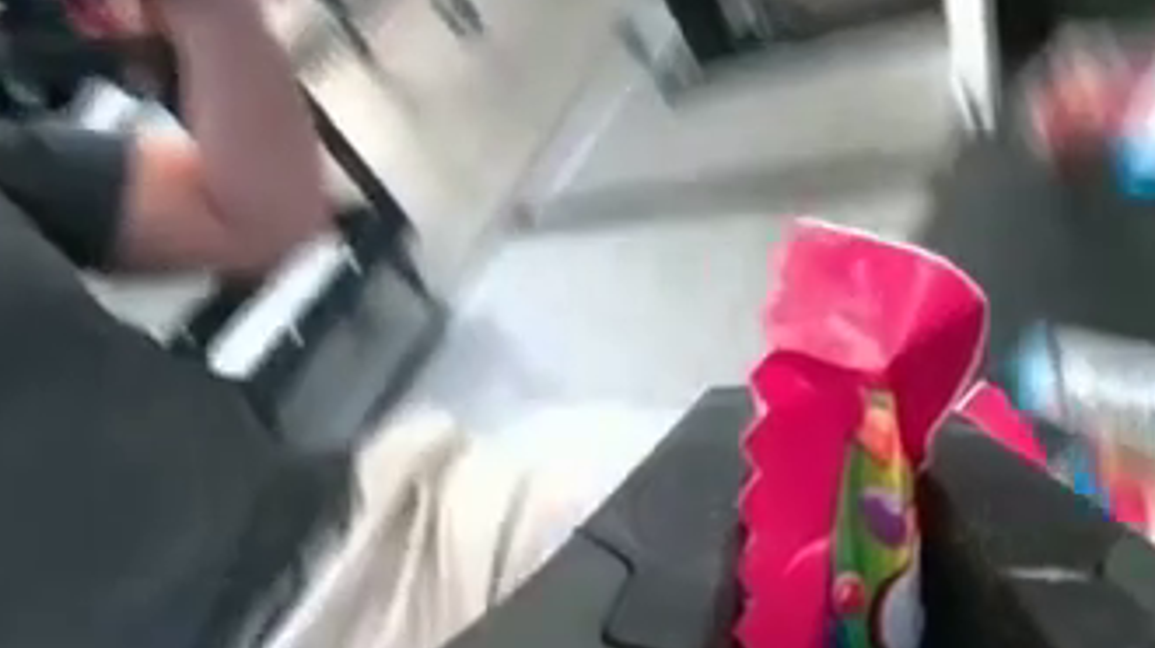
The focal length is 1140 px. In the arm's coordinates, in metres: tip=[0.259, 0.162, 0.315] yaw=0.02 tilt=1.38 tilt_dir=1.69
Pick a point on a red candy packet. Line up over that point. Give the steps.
Red candy packet: pixel (834, 544)
Where the gripper would land: below the image
Gap right in the image ≈ 0.005 m
Gap up in the image ≈ -0.023 m (measured in the arm's xy plane; from this camera angle, the point appears above the landing spot)
Image right, in the arm's axes = (cos(yaw), sin(yaw)) = (cos(0.02), sin(0.02)) = (1.000, 0.020)
Image up, in the arm's axes = (-sin(yaw), cos(yaw)) = (-0.020, 1.000)
Move = gap right · image right + gap up · image up = 0.005 · (1.000, 0.020) + (-0.023) · (-0.020, 1.000) = (0.005, -0.023) m
Target = tip + move = (0.259, 0.162) + (0.005, -0.023) = (0.264, 0.139) m
Length of the move = √(0.005² + (-0.023)²) = 0.024 m
Lined up to begin with (within 0.02 m)? 0.024 ≥ 0.02, so no
